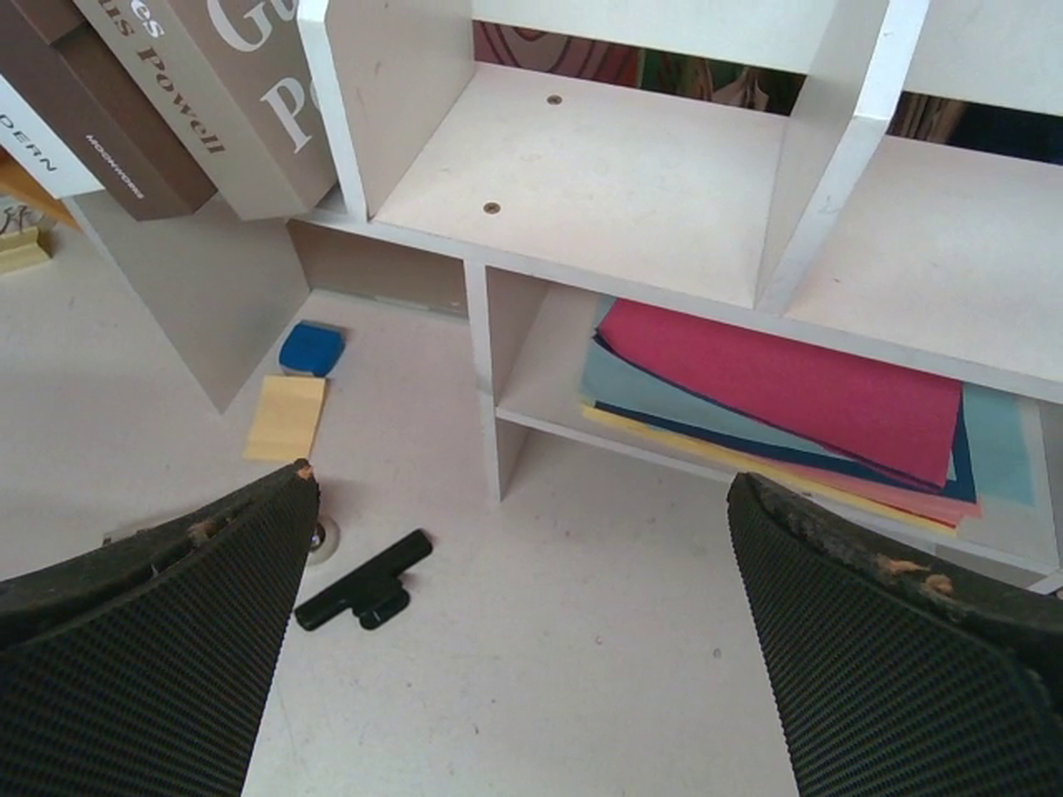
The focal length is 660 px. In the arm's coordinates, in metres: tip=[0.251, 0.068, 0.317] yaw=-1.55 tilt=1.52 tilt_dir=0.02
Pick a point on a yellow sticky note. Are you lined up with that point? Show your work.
Yellow sticky note: at (283, 432)
Where the gripper would land if lowered vertically: (528, 738)
Gap right in the image ≈ -0.198 m
Gap up in the image ≈ 0.218 m
Image right, in the arm's axes = (cos(yaw), sin(yaw)) = (cos(-1.55), sin(-1.55)) = (0.021, -1.000)
Image up, in the arm's axes = (-sin(yaw), cos(yaw)) = (1.000, 0.021)
Move = gap right · image right + gap up · image up = -0.198 · (0.021, -1.000) + 0.218 · (1.000, 0.021) = (0.214, 0.203) m
New position = tip + move = (0.251, 0.068) + (0.214, 0.203) = (0.465, 0.271) m
Length of the move = √(0.214² + 0.203²) = 0.295 m
Lined up (within 0.02 m)? 0.295 ≥ 0.02, so no
